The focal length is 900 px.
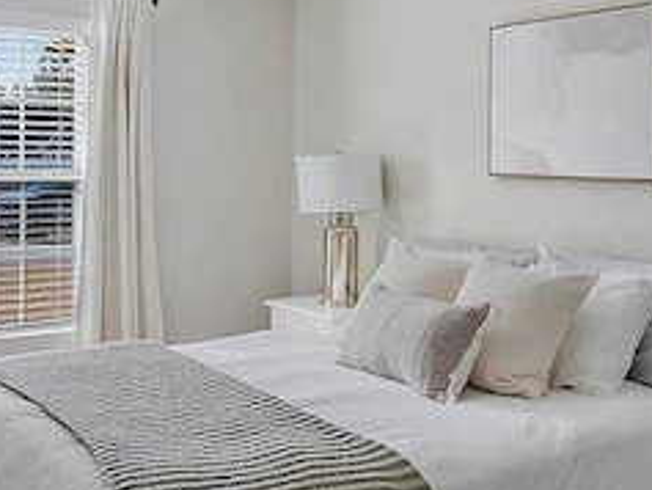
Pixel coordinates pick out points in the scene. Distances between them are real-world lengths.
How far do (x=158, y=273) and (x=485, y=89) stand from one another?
187 centimetres

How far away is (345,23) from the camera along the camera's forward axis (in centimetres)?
462

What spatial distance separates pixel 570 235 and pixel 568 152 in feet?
1.06

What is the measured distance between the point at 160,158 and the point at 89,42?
27.2 inches

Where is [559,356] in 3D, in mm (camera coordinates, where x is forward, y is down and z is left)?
(2929, 341, -737)

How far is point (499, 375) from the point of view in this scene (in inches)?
110

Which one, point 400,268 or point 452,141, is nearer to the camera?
point 400,268

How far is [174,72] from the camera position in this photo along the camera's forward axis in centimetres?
458

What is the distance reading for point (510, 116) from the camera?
3699 mm

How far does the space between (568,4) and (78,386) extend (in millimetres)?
2302

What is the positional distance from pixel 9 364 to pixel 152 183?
1.75 meters

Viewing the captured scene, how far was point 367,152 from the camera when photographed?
177 inches

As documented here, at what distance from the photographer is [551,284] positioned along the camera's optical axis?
291 centimetres

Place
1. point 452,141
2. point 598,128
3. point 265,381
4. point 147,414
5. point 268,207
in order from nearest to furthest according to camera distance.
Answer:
1. point 147,414
2. point 265,381
3. point 598,128
4. point 452,141
5. point 268,207

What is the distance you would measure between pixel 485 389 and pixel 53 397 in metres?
1.28

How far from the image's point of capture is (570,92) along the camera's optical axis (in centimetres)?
344

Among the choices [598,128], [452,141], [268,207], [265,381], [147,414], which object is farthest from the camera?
[268,207]

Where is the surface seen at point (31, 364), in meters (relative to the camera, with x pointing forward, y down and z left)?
(2.87, 0.37, 0.94)

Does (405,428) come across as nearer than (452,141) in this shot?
Yes

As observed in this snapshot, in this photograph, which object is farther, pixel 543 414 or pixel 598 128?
pixel 598 128

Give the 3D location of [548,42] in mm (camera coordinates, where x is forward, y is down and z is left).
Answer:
(3504, -804, -876)

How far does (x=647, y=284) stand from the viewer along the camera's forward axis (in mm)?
2997

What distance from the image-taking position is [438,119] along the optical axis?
4.12 m
